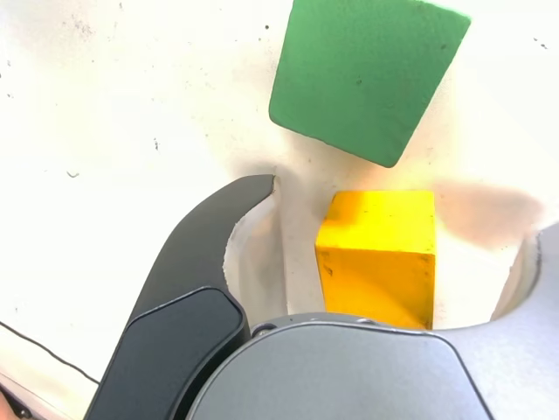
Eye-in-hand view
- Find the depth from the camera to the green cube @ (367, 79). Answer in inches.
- About 3.4 in
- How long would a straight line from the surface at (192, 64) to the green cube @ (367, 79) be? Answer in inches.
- About 3.4 in
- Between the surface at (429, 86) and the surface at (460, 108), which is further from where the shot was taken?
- The surface at (460, 108)
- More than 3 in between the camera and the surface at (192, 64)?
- Yep
